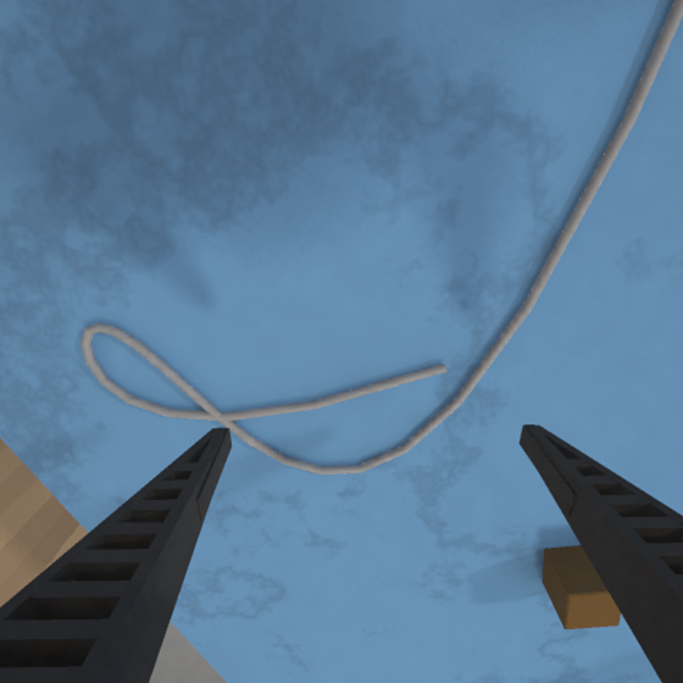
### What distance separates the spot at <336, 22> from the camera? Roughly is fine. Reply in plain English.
From the viewpoint of this photo, the spot at <336, 22> is 4 inches away.

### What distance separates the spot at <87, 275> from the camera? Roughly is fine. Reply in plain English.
From the viewpoint of this photo, the spot at <87, 275> is 5 inches away.

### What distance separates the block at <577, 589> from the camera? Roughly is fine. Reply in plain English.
From the viewpoint of this photo, the block at <577, 589> is 6 inches away.

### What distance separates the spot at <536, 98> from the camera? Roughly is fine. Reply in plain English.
From the viewpoint of this photo, the spot at <536, 98> is 4 inches away.

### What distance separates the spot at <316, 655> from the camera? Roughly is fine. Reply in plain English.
From the viewpoint of this photo, the spot at <316, 655> is 8 inches away.

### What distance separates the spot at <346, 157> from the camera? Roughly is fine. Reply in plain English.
From the viewpoint of this photo, the spot at <346, 157> is 5 inches away.

